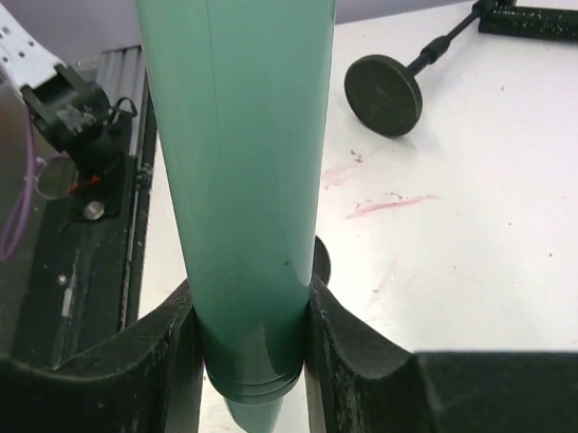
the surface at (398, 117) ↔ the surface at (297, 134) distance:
482 mm
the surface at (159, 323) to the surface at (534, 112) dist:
605 mm
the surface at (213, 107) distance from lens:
64 mm
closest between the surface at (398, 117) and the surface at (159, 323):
the surface at (159, 323)
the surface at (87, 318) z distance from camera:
463 mm
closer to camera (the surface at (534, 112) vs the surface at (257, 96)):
the surface at (257, 96)
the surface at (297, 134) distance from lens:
71 mm
